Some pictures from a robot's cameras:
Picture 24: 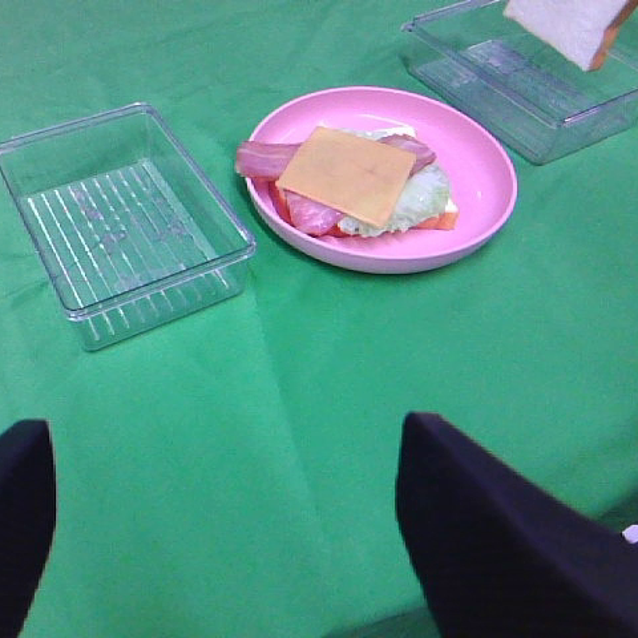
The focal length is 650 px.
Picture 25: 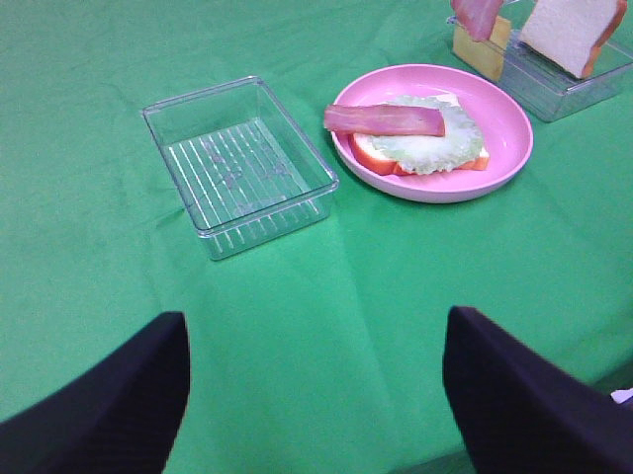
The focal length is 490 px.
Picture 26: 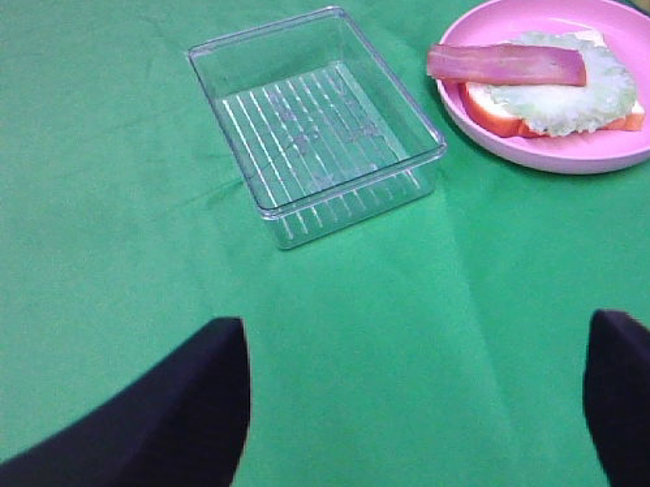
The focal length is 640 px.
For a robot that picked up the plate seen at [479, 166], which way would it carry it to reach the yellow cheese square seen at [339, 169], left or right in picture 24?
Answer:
left
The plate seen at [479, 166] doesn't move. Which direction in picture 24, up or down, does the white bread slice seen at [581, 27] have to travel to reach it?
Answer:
down
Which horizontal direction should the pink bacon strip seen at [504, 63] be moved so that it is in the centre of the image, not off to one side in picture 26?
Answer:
left
